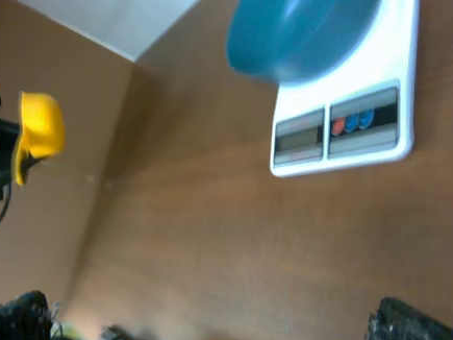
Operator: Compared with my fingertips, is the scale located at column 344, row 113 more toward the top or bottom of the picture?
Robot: top
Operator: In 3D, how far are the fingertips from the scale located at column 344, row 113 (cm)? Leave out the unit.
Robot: 28.1
